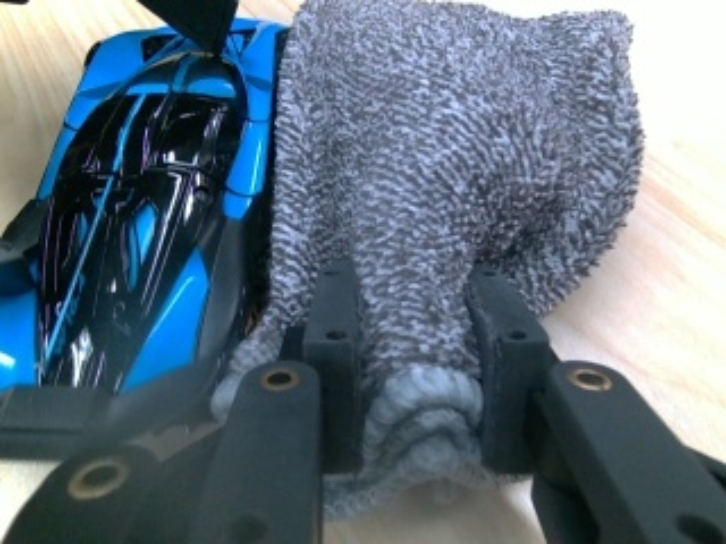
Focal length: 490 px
The camera's distance to the grey knitted cloth at (429, 184) comes out to 0.084m.
Looking at the point at (491, 429) and the point at (191, 293), what sits nearer the lens is the point at (491, 429).
The depth at the point at (693, 73) is 0.157m.
Between the point at (693, 73) and the grey knitted cloth at (429, 184), the distance is 0.130m.
Along the camera's viewing axis, the point at (434, 239) is 0.082m out.
The distance from the camera to the point at (191, 150) is 0.120m.
